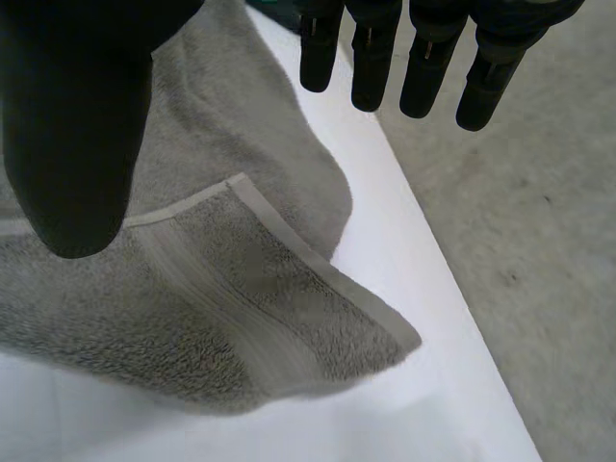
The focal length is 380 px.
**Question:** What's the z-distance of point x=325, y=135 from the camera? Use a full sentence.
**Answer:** Point x=325, y=135 appears at a camera distance of 0.512 m.

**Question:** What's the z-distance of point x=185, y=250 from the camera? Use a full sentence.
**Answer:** Point x=185, y=250 appears at a camera distance of 0.263 m.

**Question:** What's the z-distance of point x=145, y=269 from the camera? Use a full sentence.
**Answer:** Point x=145, y=269 appears at a camera distance of 0.238 m.

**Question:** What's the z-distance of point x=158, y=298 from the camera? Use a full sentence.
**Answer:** Point x=158, y=298 appears at a camera distance of 0.234 m.

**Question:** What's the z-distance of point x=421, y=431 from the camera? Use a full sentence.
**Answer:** Point x=421, y=431 appears at a camera distance of 0.344 m.

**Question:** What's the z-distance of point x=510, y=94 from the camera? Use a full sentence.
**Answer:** Point x=510, y=94 appears at a camera distance of 0.561 m.

